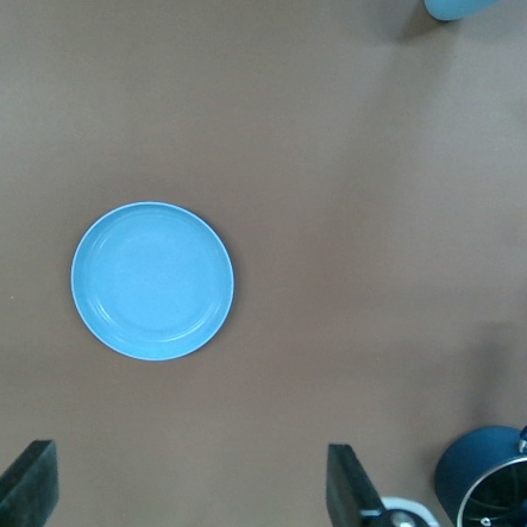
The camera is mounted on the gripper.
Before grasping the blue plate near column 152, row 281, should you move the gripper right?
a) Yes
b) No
b
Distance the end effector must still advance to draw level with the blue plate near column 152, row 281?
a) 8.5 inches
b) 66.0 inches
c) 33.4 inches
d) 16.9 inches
d
